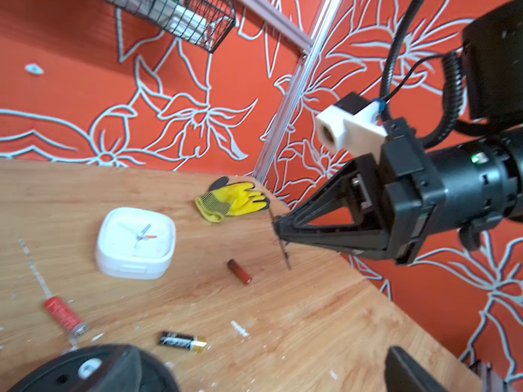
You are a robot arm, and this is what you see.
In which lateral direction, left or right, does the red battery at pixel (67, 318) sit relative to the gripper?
That's left.

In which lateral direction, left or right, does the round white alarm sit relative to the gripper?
That's left.

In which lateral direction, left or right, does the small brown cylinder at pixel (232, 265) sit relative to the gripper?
That's left.

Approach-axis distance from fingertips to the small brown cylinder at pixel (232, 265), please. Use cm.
That'd be 27.8 centimetres.

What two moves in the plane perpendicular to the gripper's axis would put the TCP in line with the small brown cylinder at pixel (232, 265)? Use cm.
Go 5.9 centimetres left and 16.9 centimetres down.

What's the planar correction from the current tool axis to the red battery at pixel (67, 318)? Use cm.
Shift 19.6 centimetres left and 10.7 centimetres down.

